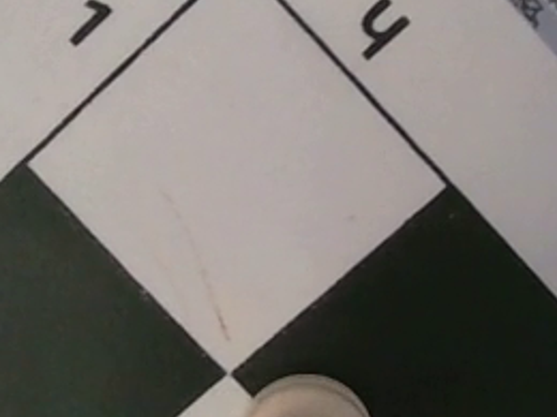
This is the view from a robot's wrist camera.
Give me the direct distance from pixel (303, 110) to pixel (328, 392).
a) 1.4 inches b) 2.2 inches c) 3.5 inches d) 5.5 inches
a) 1.4 inches
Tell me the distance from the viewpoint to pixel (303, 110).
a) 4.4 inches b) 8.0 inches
a) 4.4 inches
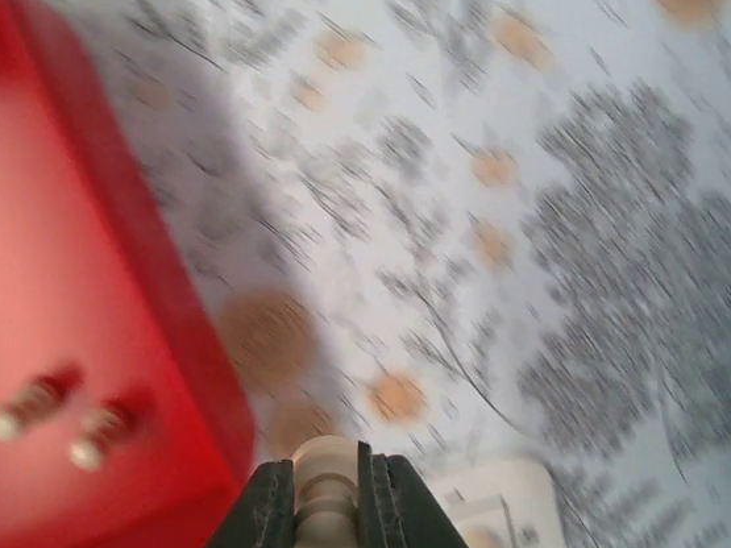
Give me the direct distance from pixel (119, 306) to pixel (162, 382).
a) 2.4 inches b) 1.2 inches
b) 1.2 inches
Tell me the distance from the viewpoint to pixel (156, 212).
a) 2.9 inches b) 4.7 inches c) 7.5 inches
c) 7.5 inches
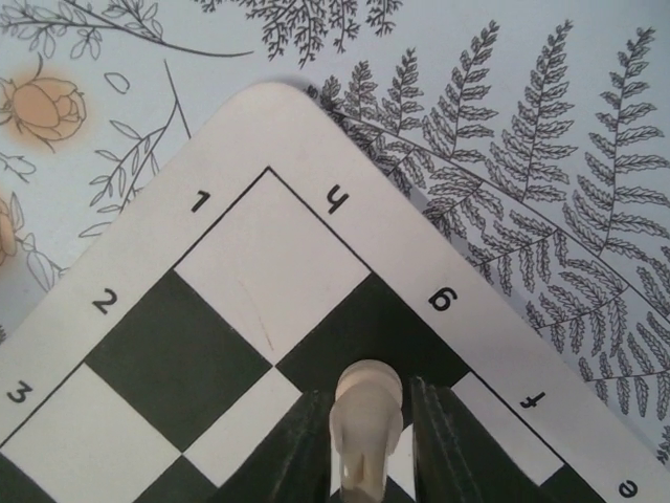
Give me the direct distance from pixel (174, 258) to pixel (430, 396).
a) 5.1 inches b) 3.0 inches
b) 3.0 inches
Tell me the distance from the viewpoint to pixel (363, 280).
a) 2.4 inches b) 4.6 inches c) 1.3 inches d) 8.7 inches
b) 4.6 inches
